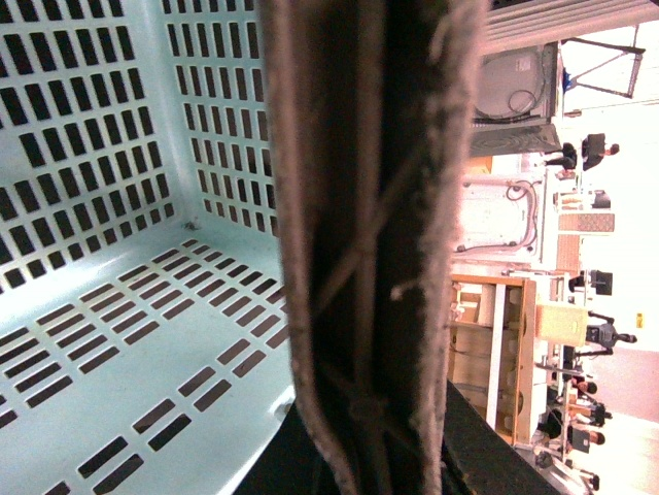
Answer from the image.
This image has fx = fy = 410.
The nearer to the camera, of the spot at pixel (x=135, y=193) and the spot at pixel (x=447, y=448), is the spot at pixel (x=447, y=448).
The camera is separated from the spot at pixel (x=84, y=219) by 6 inches.
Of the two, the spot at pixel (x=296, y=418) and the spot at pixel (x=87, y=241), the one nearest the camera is the spot at pixel (x=296, y=418).
